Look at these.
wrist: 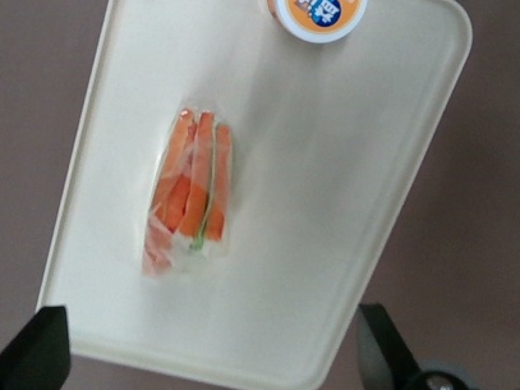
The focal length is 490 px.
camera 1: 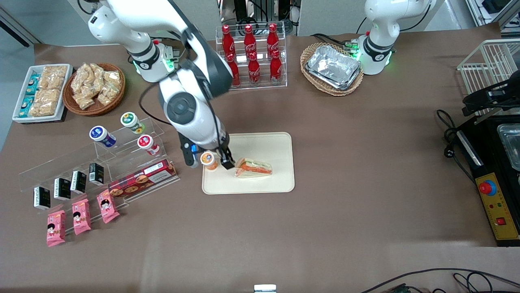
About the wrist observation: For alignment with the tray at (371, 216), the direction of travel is right.
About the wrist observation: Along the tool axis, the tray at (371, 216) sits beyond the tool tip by 26.0 cm.
